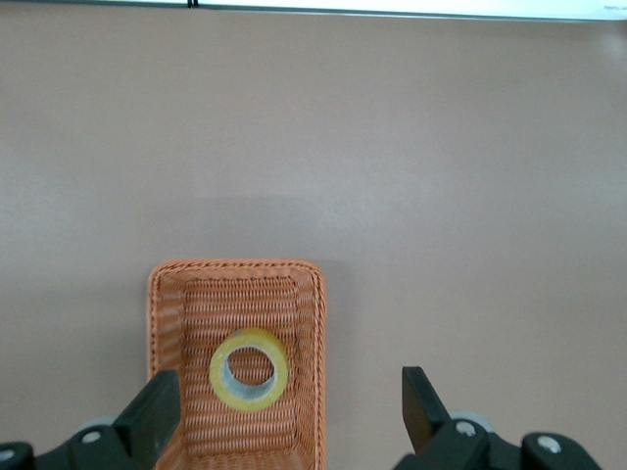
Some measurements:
is the surface at (27, 257) further away than 1.1 meters from cam
=> no
I'd like the distance from the camera to the surface at (75, 370).
=> approx. 0.559 meters
Tell me the distance between the camera and the surface at (458, 21).
=> approx. 0.611 meters
How far off is the surface at (603, 325) from whoever took this picture?
=> approx. 0.636 meters
